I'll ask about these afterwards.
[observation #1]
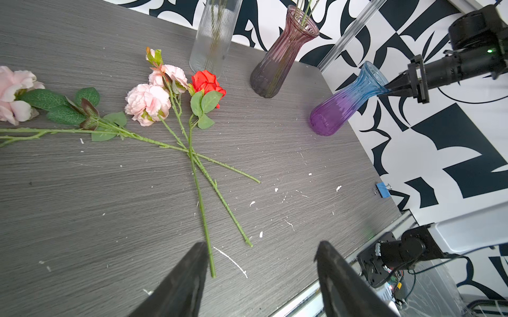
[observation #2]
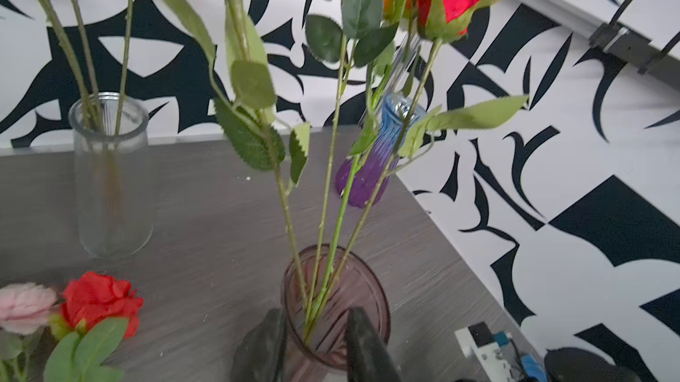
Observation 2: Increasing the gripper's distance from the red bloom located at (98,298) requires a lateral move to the right.
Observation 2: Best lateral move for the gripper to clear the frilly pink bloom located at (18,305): right.
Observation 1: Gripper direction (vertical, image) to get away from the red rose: down.
